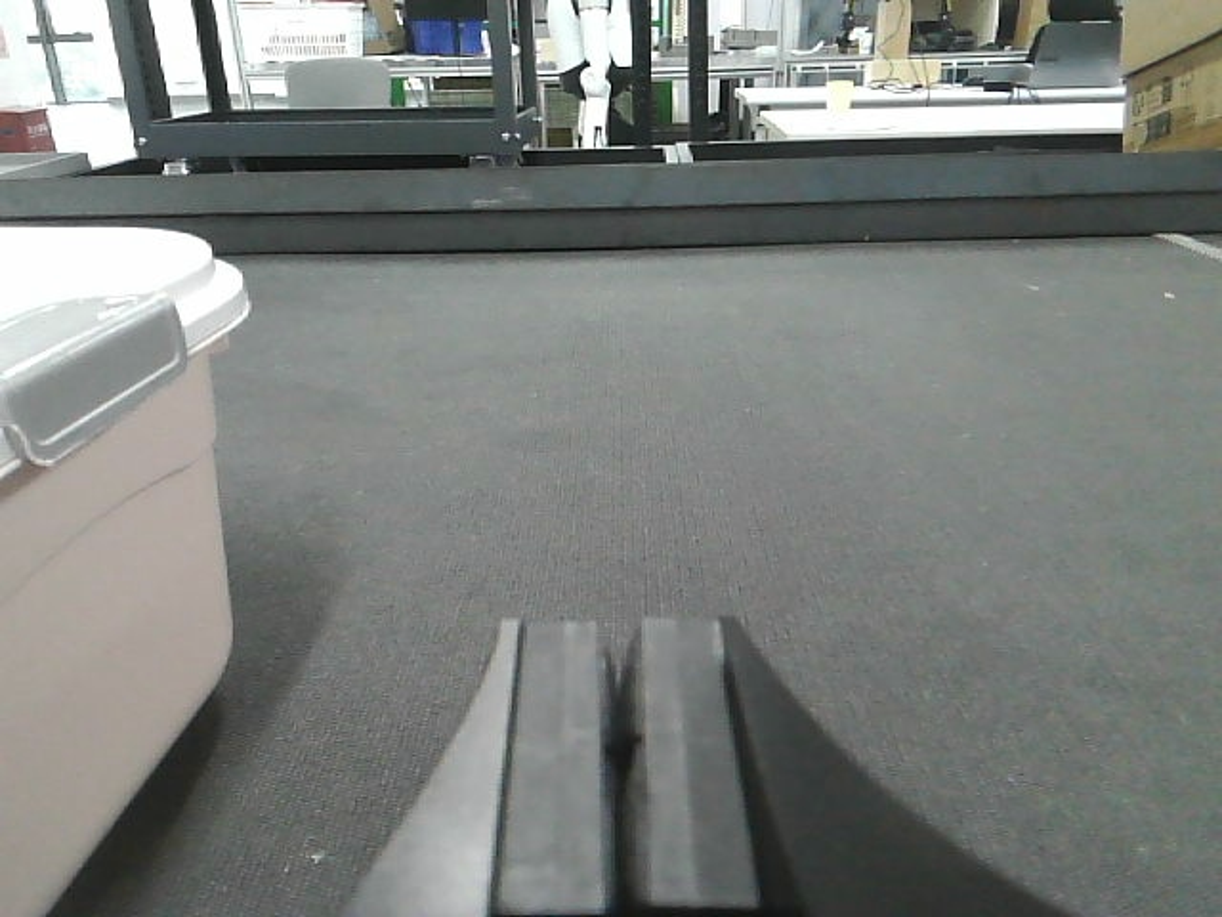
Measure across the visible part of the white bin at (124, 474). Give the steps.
True size ~ 18.0 cm
Edges: (124, 230), (124, 807)
Apparent size = 807 - 230 = 577 px
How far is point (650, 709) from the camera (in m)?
0.093
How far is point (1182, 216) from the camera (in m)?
0.897
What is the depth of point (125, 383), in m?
0.227
